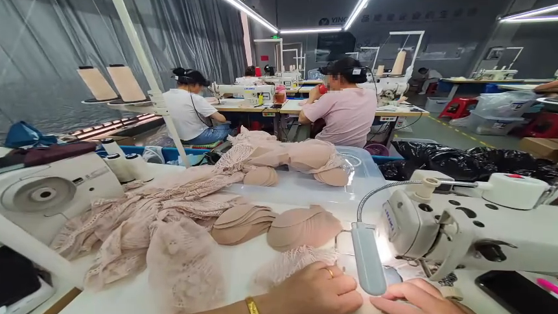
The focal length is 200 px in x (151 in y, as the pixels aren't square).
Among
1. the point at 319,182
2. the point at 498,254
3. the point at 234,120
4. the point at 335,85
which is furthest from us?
the point at 234,120

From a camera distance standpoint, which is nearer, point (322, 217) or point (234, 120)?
point (322, 217)

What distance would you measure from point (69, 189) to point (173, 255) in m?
0.260

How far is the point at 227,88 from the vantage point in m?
1.711

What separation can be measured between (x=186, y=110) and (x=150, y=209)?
1.120m

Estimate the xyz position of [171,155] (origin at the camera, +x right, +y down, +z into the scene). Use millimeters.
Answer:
(-484, -12, 908)

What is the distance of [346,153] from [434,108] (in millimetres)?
4313

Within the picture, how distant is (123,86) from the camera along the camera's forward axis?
49.3 cm

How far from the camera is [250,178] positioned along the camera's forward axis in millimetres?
556

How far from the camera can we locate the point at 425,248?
21.1cm

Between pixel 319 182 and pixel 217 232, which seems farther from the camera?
pixel 319 182

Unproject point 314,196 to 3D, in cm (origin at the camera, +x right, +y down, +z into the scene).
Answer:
(9.3, 13.5, 51.9)

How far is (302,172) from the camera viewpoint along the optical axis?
0.606m

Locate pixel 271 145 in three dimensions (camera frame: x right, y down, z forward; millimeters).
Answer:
(-23, -47, 590)

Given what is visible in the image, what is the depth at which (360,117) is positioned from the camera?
1098 millimetres

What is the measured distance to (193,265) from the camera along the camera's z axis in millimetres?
345

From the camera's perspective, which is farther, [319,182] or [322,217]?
[319,182]

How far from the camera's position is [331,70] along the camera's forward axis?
108.4cm

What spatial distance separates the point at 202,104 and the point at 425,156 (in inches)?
50.76

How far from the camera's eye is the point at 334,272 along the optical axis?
289 mm

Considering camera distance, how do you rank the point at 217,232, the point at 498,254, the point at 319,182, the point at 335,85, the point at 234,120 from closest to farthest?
1. the point at 498,254
2. the point at 217,232
3. the point at 319,182
4. the point at 335,85
5. the point at 234,120

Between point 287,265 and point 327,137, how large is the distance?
102.9 cm

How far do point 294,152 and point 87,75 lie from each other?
2.029 feet
